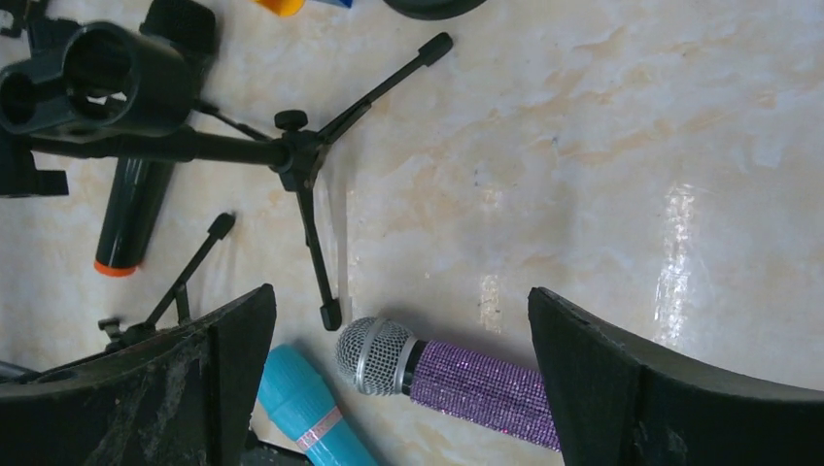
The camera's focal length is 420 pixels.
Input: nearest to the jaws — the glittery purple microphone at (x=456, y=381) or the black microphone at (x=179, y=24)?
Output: glittery purple microphone
